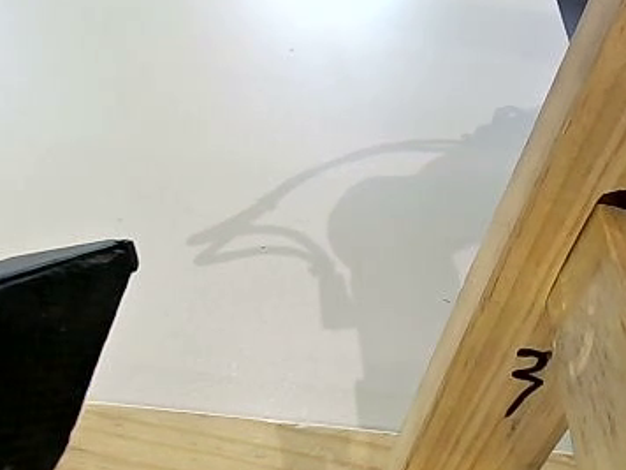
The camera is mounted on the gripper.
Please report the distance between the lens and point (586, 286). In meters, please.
Around 0.101 m
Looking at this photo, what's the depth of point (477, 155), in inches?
Around 11.9 in
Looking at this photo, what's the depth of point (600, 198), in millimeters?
Around 103 mm
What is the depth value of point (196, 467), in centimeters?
Around 18.8 cm
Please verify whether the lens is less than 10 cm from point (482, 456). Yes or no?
No
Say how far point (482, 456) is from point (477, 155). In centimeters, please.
Around 19.3 cm
